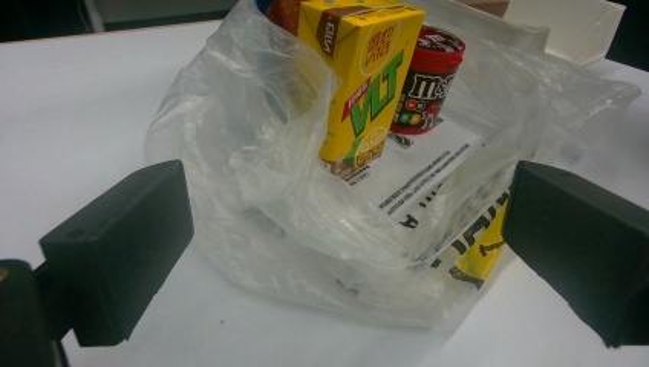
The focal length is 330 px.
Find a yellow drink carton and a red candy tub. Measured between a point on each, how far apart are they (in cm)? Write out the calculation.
Yellow drink carton: pixel (365, 84), depth ≈ 18.8 cm
Red candy tub: pixel (424, 81), depth ≈ 25.4 cm
Gap across the image ≈ 5.8 cm
Depth gap = 25.4 - 18.8 = 6.6 cm
Distance = √(gap across the image² + depth gap²) = √(5.8² + 6.6²) = 8.8 cm
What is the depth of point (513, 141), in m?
0.22
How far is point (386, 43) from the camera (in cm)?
18.1
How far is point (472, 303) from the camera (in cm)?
17.7
